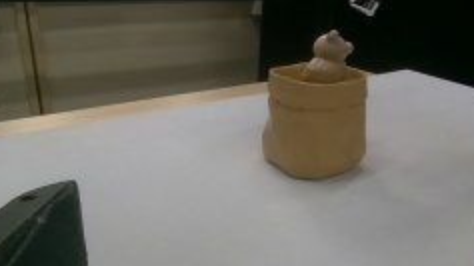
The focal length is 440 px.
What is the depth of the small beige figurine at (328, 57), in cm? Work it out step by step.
Physical size ≈ 2.6 cm
Endpoints: (315, 52), (344, 64)
Size in pixels = √((344 − 315)² + (64 − 52)²) = 31 px
Depth = focal length × physical size / size in pixels = 440 × 2.6 / 31 = 36.9 cm
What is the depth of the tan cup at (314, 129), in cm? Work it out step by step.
Physical size ≈ 7.5 cm
Endpoints: (312, 179), (316, 83)
Size in pixels = √((316 − 312)² + (179 − 83)²) = 96 px
Depth = focal length × physical size / size in pixels = 440 × 7.5 / 96 = 34.4 cm
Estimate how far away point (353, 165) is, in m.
0.352
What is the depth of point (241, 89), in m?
0.636
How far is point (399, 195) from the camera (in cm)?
32.9
